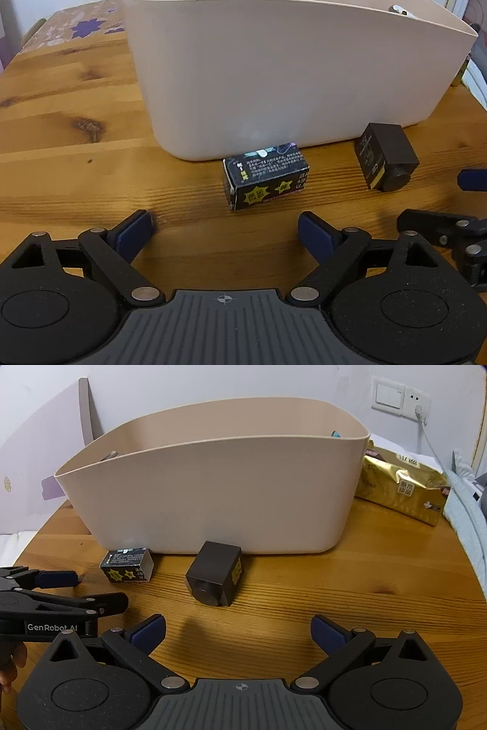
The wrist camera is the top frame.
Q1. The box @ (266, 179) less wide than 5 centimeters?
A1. yep

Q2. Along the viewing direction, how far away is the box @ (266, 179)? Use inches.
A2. 6.1 inches

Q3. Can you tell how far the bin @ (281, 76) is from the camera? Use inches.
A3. 5.2 inches

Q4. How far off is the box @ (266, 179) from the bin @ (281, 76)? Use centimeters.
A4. 6.0 centimeters

